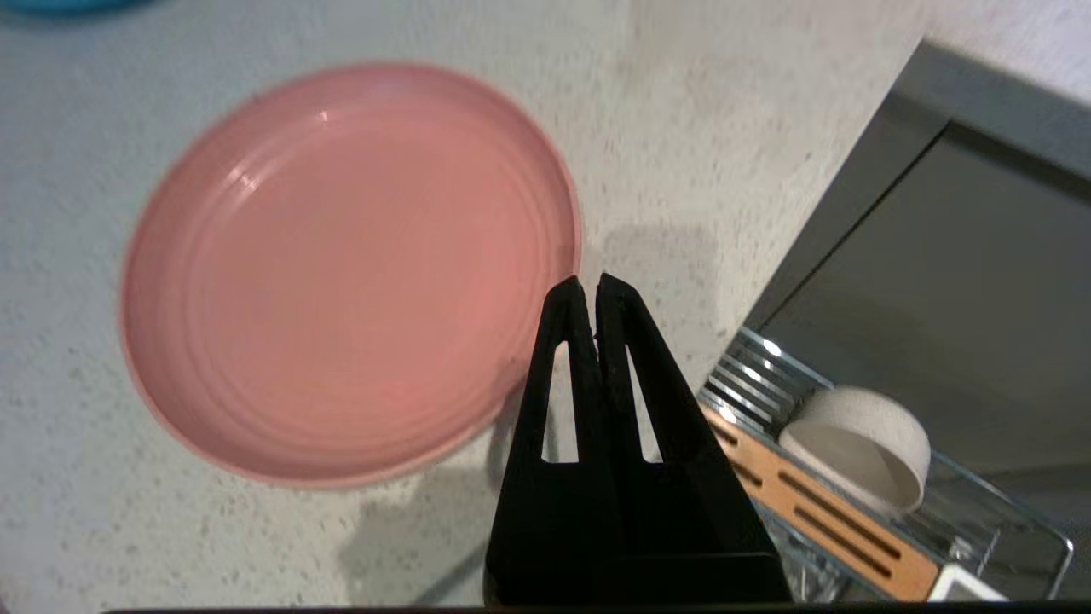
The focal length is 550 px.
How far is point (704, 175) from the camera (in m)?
0.266
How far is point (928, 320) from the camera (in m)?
0.483
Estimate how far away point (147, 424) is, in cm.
24.0
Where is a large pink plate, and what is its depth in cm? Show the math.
Location: (354, 248)
Endpoints: (242, 473), (446, 71)
Apparent size = √((446 - 242)² + (473 - 71)²) = 451 px
Actual size ≈ 20.0 cm
Depth = focal length × actual size / apparent size = 550 × 20.0 / 451 = 24.4 cm
